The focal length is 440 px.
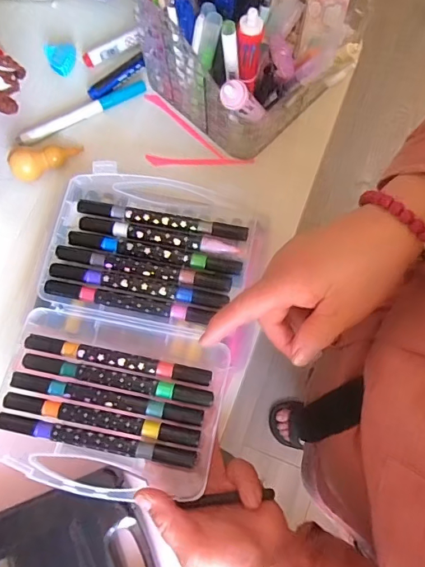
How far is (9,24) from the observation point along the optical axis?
0.495 metres

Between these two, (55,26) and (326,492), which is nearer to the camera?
(326,492)

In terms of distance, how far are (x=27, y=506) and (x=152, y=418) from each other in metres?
0.115

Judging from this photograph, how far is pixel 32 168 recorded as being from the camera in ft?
1.362

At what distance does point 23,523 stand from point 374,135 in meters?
1.320

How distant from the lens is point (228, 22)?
31.2 cm

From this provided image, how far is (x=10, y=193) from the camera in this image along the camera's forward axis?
1.421ft

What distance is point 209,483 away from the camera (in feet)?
1.101

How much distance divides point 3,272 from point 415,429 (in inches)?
14.71

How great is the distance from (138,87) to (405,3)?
1.437 metres

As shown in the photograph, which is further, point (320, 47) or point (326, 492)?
point (326, 492)

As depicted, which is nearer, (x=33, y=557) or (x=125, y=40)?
(x=33, y=557)

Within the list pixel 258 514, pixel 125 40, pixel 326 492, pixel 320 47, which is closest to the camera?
pixel 258 514

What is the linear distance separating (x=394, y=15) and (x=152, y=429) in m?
1.629

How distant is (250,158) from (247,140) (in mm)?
27

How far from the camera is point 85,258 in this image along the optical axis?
0.368 meters

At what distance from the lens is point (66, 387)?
13.12 inches

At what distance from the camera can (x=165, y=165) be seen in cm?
43.8

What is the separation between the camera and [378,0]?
56.97 inches

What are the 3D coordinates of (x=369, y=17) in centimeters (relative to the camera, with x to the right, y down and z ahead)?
(51.2, -87.0, 143.3)

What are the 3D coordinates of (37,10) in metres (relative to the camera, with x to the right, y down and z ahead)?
(-0.193, -0.302, 0.490)

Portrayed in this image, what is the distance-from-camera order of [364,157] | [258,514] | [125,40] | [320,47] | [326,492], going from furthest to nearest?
[364,157] → [125,40] → [326,492] → [320,47] → [258,514]

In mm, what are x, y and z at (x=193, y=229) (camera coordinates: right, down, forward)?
(-16, -45, 370)
